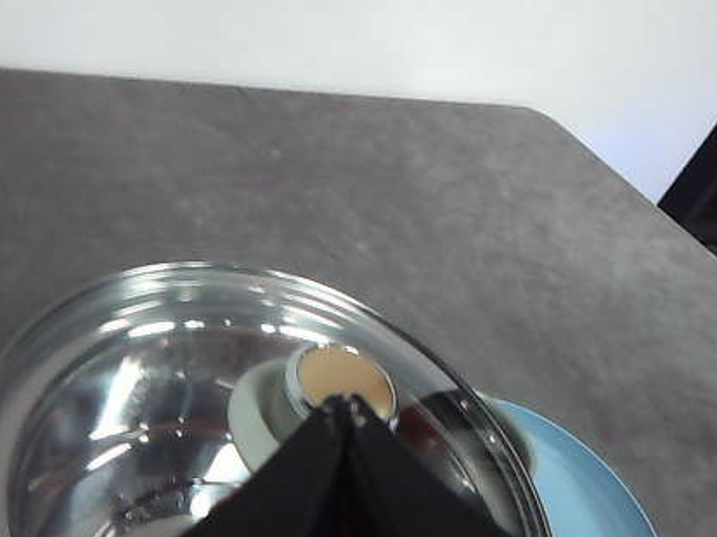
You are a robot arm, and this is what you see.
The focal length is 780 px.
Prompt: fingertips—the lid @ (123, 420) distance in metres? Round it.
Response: 0.25

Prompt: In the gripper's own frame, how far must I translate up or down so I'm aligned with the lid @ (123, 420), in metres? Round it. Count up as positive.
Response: -0.12

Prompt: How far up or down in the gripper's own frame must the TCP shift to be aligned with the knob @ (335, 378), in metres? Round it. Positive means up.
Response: -0.07

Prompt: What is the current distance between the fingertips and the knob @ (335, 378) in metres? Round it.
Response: 0.16

